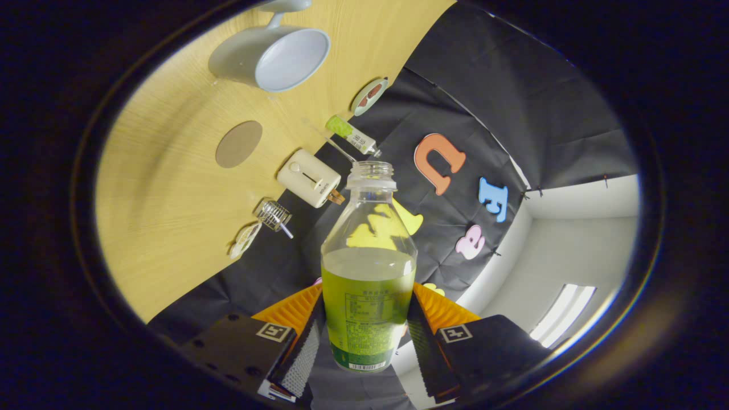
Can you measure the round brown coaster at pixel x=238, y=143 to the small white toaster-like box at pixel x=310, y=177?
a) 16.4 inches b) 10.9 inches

b

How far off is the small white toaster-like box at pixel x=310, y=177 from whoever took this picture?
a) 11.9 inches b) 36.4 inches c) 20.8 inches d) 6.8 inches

c

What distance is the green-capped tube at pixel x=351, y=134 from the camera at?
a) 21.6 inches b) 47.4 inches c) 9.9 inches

a

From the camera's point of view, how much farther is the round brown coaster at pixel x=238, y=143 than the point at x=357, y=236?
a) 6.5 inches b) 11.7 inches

a

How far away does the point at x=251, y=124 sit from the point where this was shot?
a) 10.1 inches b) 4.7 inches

a

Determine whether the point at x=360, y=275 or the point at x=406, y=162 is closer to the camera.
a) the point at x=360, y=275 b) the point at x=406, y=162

a

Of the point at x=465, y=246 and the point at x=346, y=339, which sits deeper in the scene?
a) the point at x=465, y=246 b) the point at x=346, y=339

a

